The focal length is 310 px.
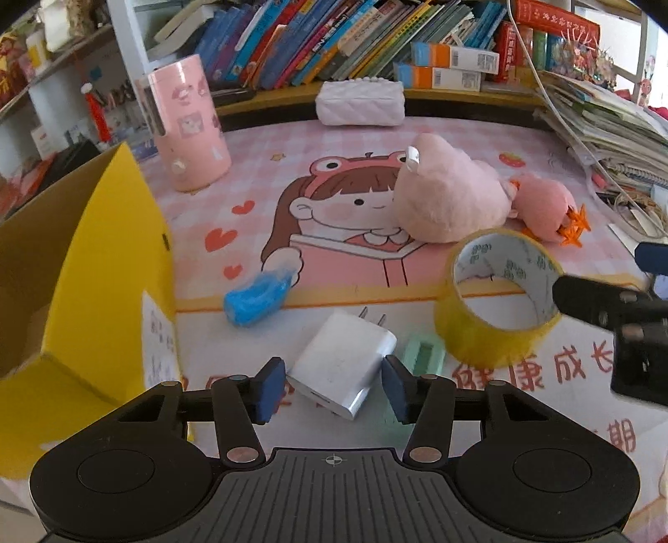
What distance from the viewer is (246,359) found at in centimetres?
19.6

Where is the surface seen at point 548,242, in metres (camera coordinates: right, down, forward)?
(0.196, -0.042, 0.237)

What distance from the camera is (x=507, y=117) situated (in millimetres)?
426

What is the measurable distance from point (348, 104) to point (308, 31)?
0.666 feet

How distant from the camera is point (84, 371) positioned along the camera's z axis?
0.09 meters

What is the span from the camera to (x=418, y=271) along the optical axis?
0.753 feet

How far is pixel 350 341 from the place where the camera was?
16.9cm

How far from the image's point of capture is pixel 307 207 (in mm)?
294

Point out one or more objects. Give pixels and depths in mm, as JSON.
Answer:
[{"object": "yellow tape roll", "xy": [497, 301], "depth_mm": 206}, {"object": "open yellow cardboard box", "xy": [96, 267], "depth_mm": 124}, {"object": "mint eraser", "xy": [424, 355], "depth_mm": 170}, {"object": "pink cylinder tin", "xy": [188, 125], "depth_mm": 286}, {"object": "pink plush", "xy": [447, 196], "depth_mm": 197}, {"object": "white quilted purse", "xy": [361, 102], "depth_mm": 368}]

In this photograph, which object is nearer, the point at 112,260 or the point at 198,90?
the point at 112,260

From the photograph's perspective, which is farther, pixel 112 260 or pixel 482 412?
pixel 112 260

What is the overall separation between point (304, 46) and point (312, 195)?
347 millimetres

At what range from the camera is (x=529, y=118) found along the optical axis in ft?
1.37

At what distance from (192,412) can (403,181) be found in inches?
7.85

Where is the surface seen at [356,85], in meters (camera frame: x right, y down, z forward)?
(0.030, -0.294, 0.383)

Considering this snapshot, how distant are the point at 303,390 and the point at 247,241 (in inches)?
6.16

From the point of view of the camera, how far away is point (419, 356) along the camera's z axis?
0.17 m

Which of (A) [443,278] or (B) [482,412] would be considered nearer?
(B) [482,412]
